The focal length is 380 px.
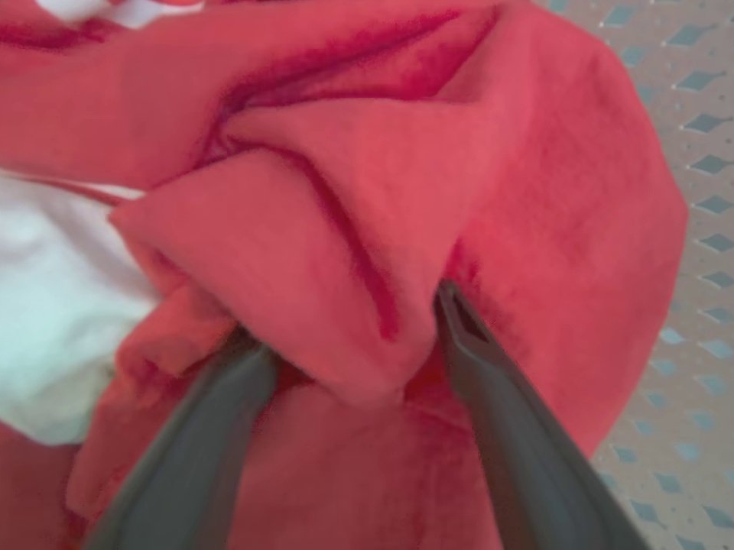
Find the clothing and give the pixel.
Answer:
(313, 229)

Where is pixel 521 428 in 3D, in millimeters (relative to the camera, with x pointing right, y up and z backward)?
(26, -26, -63)

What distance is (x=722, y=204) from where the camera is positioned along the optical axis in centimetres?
10.6

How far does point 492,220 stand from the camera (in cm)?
10.4

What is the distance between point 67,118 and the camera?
8.1cm

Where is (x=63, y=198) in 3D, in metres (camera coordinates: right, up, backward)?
(-0.074, 0.019, -0.090)

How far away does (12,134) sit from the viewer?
0.080m

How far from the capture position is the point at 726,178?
0.337 ft

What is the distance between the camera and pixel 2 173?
87 mm

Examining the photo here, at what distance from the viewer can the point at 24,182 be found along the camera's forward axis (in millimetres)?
88

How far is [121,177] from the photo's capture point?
8.8 centimetres
